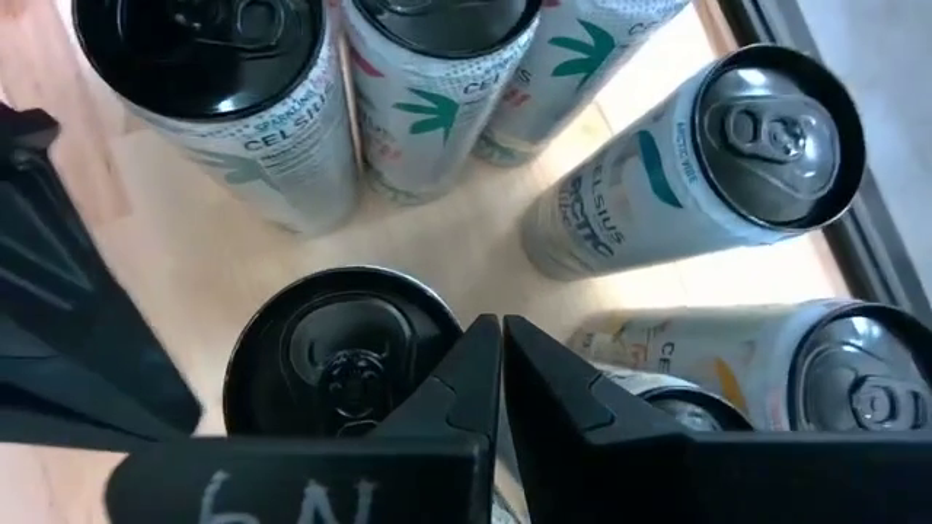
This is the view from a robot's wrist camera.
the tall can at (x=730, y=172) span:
15.3 cm.
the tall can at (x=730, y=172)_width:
4.7 cm.
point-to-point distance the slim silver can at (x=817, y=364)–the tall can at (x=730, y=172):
5.6 cm.
